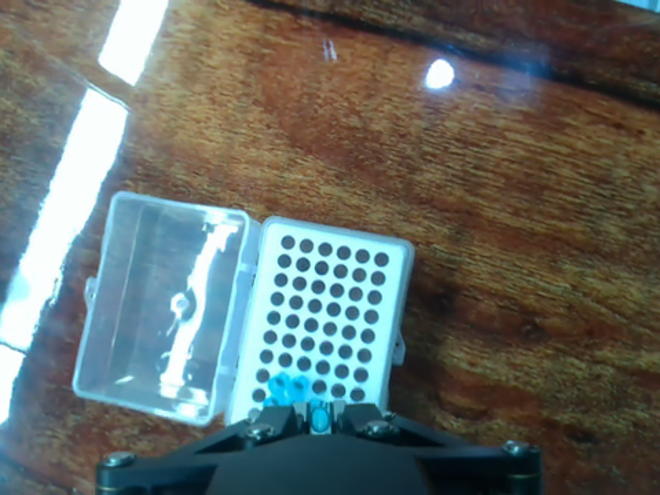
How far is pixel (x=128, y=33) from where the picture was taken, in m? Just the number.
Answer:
0.414
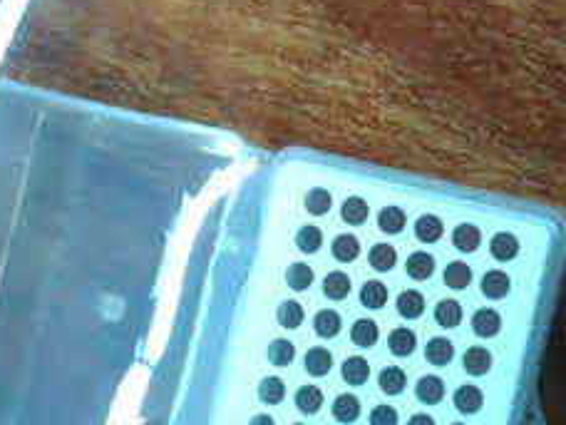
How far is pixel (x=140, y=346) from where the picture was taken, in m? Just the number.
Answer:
0.372
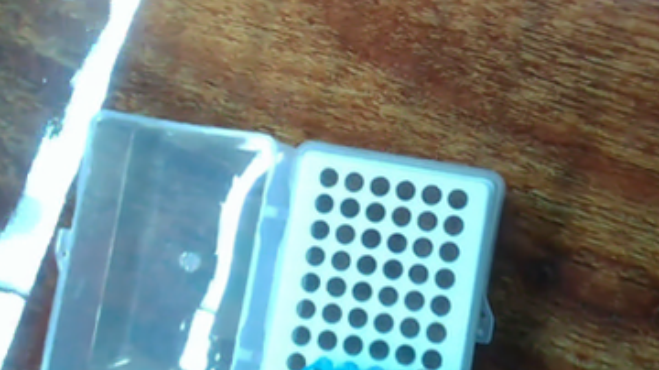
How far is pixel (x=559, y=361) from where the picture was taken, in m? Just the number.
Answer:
0.367
